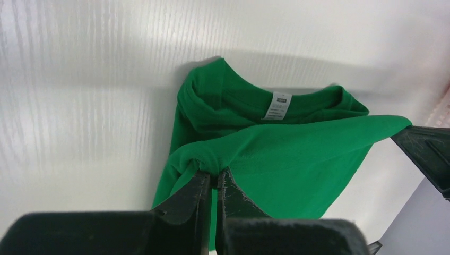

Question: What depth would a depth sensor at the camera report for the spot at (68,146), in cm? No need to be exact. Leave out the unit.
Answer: 17

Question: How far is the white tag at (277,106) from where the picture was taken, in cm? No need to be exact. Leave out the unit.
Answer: 23

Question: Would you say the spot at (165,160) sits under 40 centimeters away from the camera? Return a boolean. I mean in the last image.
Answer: true

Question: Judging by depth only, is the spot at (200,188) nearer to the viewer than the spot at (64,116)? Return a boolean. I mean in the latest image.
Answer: true

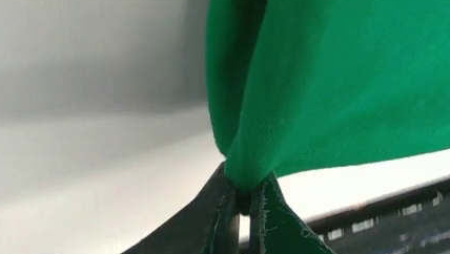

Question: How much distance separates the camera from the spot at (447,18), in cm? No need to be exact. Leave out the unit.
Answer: 15

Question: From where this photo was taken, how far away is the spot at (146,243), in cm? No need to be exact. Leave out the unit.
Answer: 9

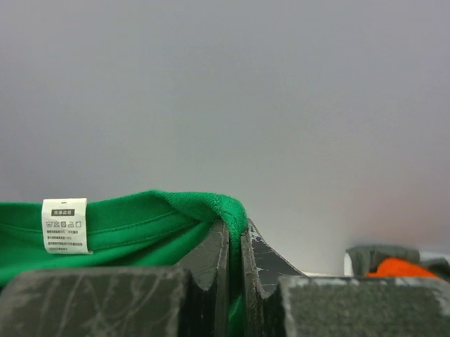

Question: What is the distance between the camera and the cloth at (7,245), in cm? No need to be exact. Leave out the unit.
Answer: 17

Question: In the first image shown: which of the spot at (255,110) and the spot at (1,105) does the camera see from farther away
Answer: spot at (255,110)

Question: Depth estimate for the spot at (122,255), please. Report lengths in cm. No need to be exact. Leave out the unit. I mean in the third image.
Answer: 17

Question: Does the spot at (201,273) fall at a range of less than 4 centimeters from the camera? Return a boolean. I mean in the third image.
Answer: false

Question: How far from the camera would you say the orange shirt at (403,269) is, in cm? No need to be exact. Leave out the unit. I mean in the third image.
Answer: 58

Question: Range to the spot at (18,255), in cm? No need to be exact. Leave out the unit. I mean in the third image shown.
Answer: 17

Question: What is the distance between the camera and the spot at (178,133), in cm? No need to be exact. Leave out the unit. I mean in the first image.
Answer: 19

